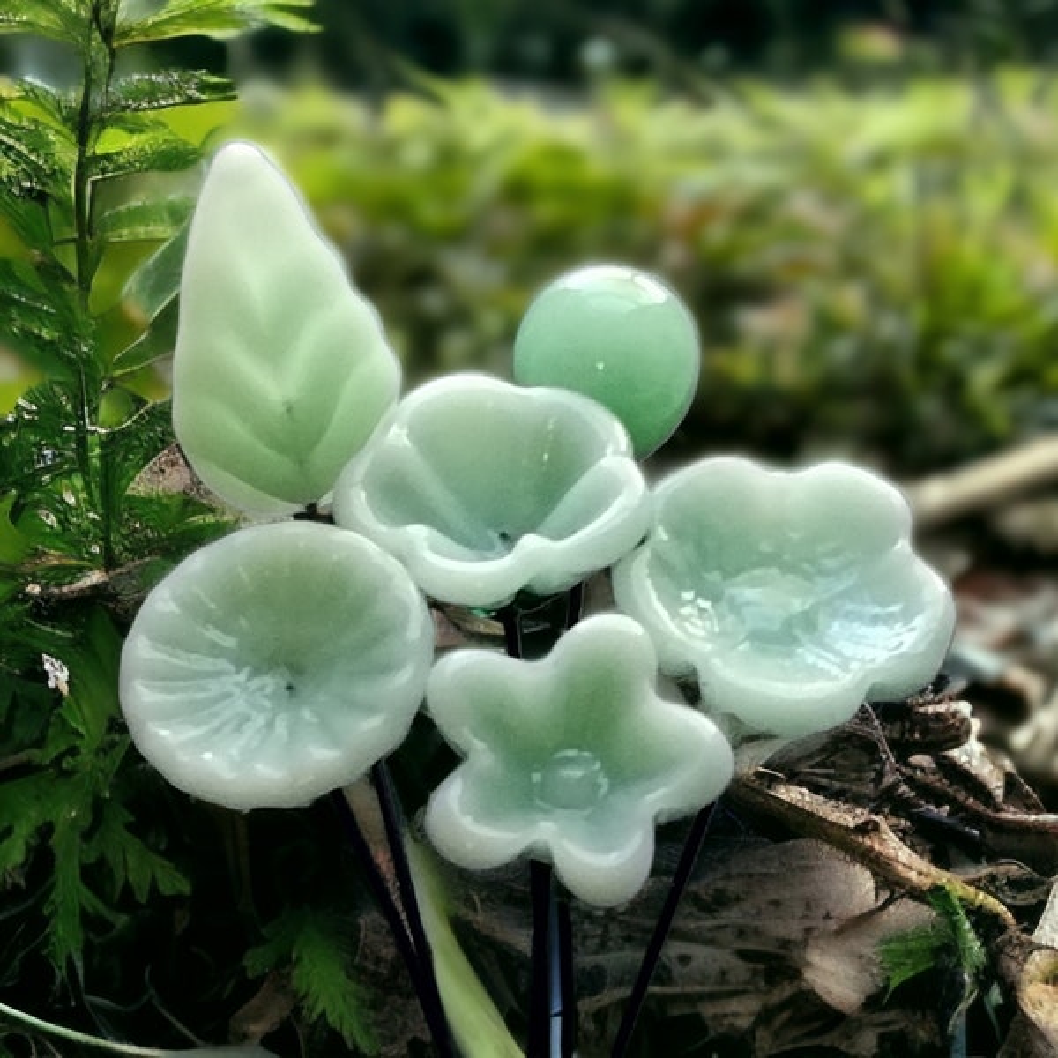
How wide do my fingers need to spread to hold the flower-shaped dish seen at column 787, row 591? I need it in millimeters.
22 mm
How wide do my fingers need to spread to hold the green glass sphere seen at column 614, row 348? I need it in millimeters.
13 mm
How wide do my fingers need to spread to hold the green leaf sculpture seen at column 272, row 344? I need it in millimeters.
13 mm
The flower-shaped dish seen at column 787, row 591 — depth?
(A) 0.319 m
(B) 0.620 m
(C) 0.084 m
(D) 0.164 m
(D) 0.164 m
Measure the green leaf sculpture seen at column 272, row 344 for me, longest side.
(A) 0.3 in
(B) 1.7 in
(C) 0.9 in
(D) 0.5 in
(C) 0.9 in
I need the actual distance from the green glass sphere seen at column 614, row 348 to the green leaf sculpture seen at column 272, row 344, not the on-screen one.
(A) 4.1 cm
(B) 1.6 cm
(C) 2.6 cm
(C) 2.6 cm
